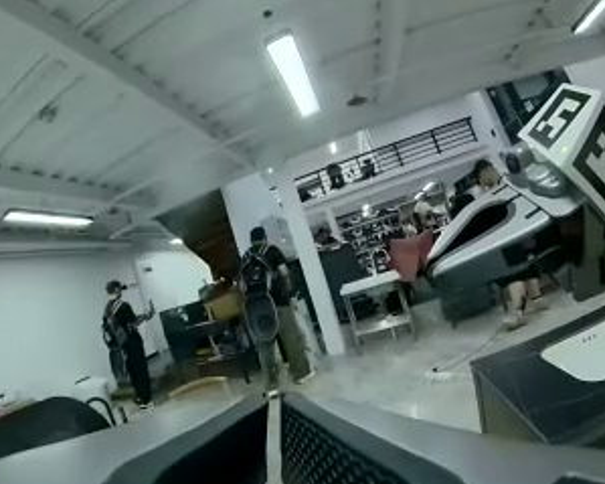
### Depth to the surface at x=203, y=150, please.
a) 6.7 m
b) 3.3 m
b)

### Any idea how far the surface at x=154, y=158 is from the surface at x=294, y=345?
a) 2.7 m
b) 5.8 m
a)

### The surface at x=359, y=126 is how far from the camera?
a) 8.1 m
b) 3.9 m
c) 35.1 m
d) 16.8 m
b)

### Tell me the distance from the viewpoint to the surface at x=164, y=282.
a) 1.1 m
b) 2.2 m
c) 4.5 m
c)

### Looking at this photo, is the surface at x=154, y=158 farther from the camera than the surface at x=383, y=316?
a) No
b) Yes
a)

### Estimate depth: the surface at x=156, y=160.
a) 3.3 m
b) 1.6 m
a)

